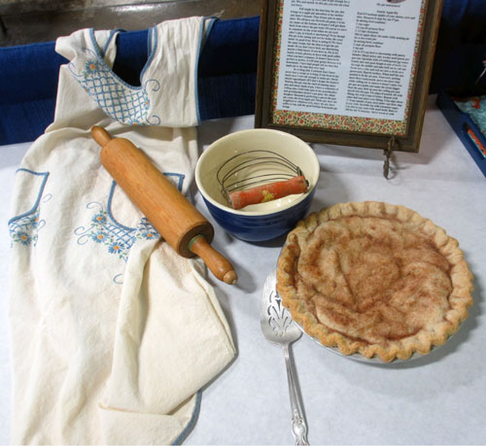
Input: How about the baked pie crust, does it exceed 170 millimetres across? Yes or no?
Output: yes
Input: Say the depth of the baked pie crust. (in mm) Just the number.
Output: 840
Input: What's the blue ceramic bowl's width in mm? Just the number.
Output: 162
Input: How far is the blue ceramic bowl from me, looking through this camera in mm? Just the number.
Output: 865
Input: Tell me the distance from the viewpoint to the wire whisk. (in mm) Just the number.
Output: 962
